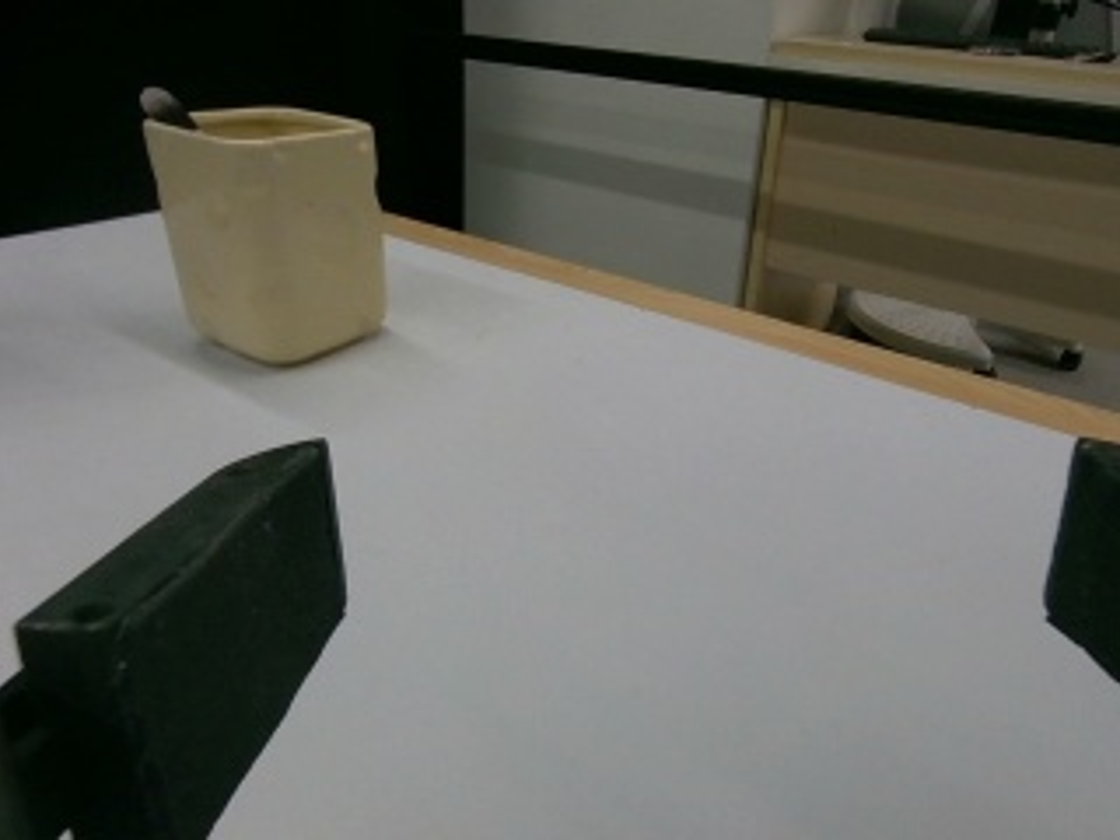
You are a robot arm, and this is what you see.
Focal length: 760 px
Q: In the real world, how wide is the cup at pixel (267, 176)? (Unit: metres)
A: 0.095
